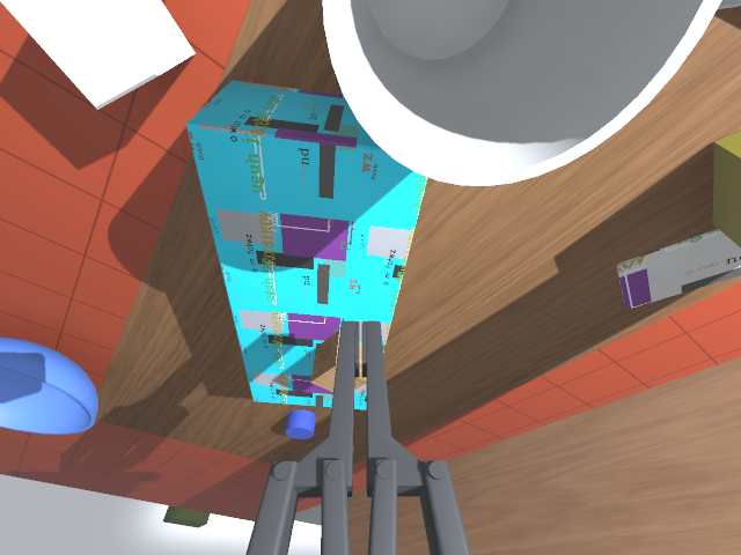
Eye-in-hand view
distance from fingertips to the card at (679,268)?
23.4 cm
Gripper needs to go left or right to reach the cylinder at (300,424)?
left
From the tips of the fingers, how far forward along the approach axis is the cylinder at (300,424)?
7.6 cm
For the bowl at (38,398), what's the left/right correction for the gripper?
33.8 cm to the left
